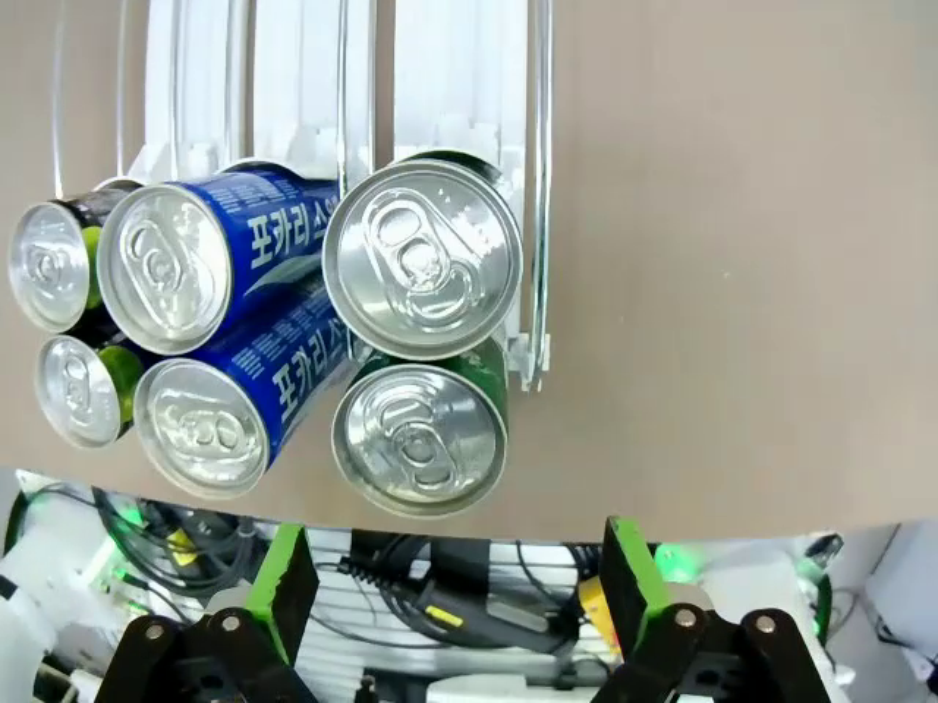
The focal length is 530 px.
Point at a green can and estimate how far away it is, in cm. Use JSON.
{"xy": [418, 428], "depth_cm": 14.8}
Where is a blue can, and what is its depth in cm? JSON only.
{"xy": [197, 255], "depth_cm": 13.6}
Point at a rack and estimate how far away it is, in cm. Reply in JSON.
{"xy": [223, 57], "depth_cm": 23.1}
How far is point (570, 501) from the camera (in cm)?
32.4
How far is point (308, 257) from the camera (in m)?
0.199
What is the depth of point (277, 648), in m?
0.095
